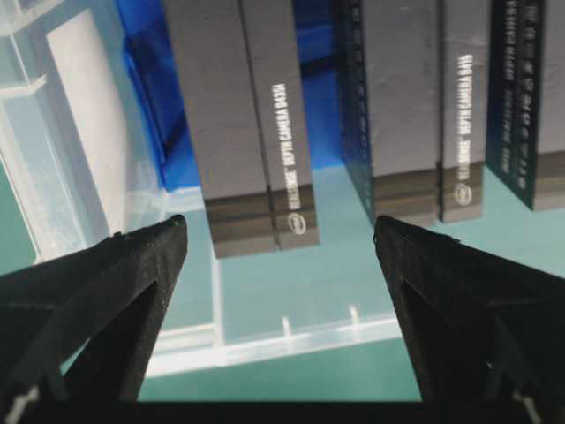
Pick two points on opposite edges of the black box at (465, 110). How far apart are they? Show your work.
True size: about 2.1 cm
Endpoints: (441, 110), (486, 110)
Size in the image = 486 - 441 = 45 px
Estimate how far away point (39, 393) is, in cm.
9.1
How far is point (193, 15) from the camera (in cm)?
21.8
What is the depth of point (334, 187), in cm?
33.5
